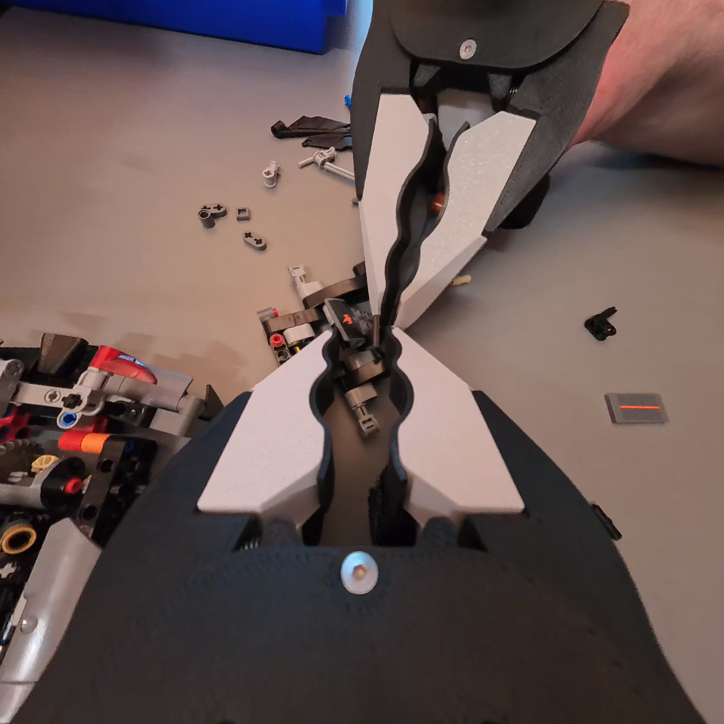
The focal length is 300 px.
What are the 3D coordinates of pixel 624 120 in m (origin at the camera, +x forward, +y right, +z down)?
(0.188, 0.163, -0.150)

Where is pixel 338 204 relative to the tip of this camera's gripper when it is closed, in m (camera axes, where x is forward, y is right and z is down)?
(0.050, -0.016, -0.089)

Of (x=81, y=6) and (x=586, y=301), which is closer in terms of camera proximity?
(x=586, y=301)

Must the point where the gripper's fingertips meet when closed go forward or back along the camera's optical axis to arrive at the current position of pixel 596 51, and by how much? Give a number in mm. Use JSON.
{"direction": "back", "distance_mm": 53}

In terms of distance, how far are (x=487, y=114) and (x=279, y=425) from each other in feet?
0.49

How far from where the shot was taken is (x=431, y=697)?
3.8cm

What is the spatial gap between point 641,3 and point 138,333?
0.881ft

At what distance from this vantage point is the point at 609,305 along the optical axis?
0.20 metres

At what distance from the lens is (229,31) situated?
240mm

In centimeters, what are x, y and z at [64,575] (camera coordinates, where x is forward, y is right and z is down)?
(8.7, -8.6, 6.1)

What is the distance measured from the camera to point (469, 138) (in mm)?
118

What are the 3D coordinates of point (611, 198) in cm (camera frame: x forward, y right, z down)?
(22.7, 18.7, -12.2)

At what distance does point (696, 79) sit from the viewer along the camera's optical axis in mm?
165

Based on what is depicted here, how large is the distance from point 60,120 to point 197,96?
89mm

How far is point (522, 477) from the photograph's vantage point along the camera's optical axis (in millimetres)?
68

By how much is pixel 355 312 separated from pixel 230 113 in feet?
0.63

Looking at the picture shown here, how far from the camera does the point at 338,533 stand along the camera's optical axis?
13.9 cm

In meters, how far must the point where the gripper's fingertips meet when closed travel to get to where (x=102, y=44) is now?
0.31

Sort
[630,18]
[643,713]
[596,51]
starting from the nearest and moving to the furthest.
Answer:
[643,713] < [596,51] < [630,18]

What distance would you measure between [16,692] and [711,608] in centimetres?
26.3

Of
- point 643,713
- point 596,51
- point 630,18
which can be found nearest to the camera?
point 643,713

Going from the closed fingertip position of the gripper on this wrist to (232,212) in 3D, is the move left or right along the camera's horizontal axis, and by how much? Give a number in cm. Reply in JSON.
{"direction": "left", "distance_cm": 8.2}

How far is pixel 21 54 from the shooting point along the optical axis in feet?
0.72

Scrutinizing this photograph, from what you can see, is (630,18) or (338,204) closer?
(630,18)

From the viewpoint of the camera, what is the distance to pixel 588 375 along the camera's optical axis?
177 mm

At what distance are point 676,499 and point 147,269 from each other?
312mm
